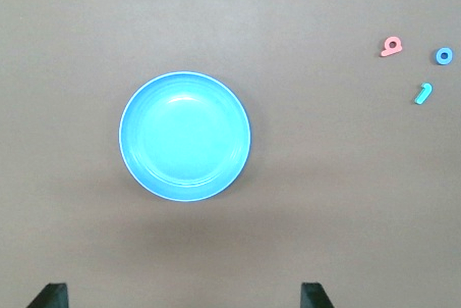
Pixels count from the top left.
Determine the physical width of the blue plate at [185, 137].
19.8 cm.

